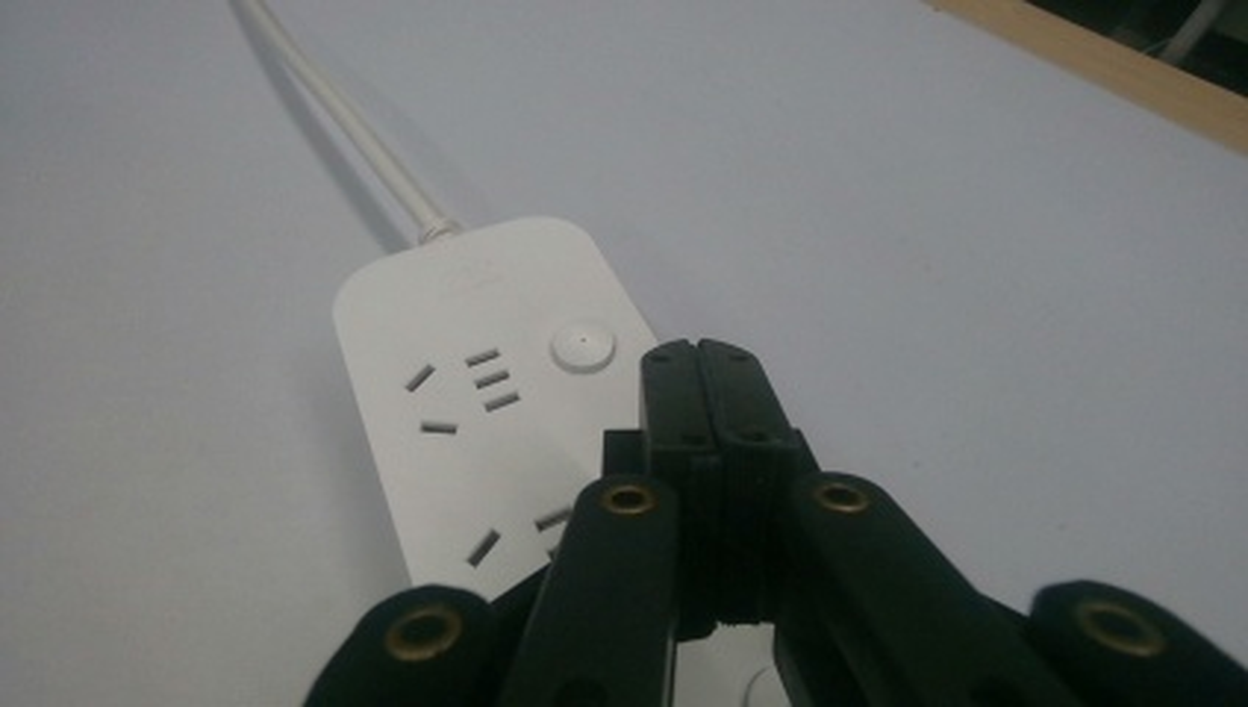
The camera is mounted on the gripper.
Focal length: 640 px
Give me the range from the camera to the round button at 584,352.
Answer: Looks like 5.8 inches.
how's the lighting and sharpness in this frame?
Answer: Dim and a bit soft.
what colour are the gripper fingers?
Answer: The gripper fingers are black.
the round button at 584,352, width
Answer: Approximately 0.6 inches.
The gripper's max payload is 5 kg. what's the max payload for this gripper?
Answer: The gripper's max payload is 5 kg.
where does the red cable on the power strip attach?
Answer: Cable is white, attached at the strip's top end.
